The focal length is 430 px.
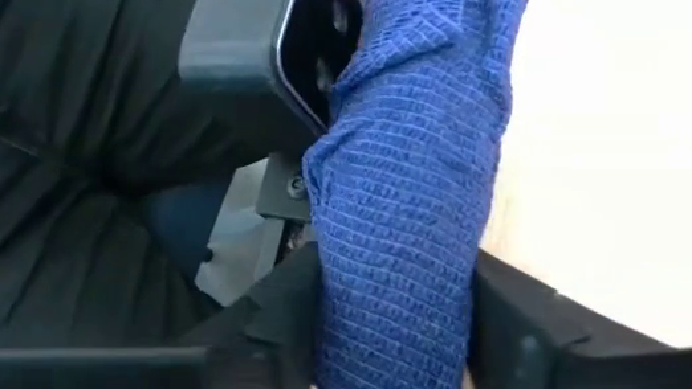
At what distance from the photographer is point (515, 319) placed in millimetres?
69

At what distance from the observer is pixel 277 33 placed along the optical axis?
7.3 centimetres

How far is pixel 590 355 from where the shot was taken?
5.3 centimetres

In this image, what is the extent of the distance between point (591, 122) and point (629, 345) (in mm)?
70

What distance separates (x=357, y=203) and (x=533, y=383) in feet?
0.134

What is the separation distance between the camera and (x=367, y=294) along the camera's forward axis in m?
0.078

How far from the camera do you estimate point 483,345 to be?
0.082m

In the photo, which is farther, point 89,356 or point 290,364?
point 290,364

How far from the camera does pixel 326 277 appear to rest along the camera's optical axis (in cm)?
8.4

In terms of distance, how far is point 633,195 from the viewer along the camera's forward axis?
10.2 cm

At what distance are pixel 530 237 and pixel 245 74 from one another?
77mm

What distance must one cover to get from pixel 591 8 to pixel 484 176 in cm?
7.1

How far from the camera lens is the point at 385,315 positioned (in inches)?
3.05

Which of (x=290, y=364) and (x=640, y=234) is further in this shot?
(x=640, y=234)

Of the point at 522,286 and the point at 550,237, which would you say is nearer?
the point at 522,286

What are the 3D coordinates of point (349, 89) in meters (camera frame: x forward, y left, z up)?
(0.089, -0.001, 0.022)

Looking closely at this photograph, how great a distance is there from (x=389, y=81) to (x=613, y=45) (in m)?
0.071

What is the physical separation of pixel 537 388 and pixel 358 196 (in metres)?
0.042

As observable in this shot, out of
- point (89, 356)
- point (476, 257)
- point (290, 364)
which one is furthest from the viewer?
point (476, 257)

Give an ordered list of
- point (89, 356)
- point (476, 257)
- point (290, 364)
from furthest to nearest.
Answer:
point (476, 257), point (290, 364), point (89, 356)

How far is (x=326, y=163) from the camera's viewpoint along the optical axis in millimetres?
88

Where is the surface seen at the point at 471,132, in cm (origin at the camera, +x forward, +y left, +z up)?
(8.2, -2.4, 1.2)

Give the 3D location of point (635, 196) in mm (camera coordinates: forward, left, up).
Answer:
(102, -69, 0)
